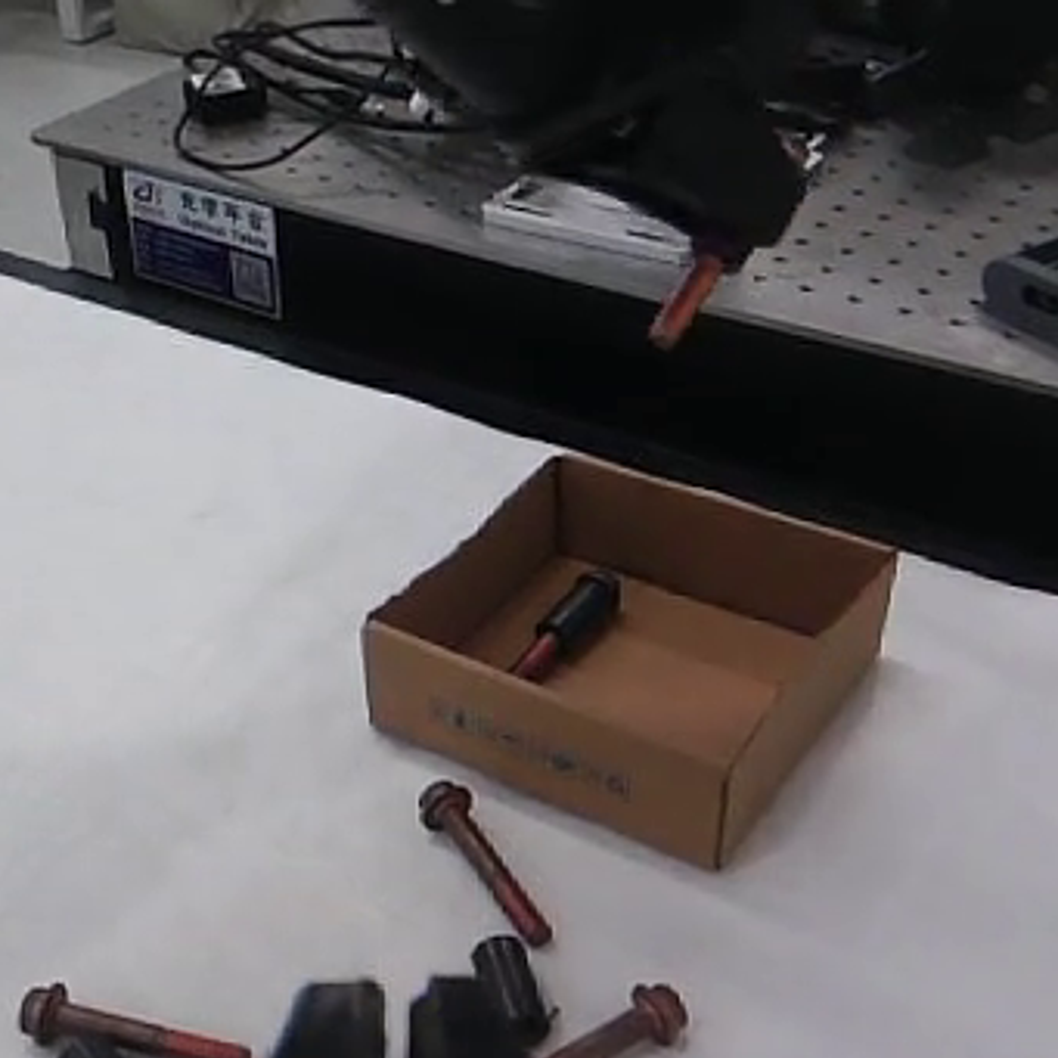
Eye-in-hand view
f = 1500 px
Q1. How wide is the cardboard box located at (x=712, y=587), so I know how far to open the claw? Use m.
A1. 0.156 m

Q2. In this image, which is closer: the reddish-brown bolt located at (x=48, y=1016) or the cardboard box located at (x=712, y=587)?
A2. It's the reddish-brown bolt.

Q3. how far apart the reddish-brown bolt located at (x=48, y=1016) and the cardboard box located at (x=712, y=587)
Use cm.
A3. The distance is about 31.6 cm.

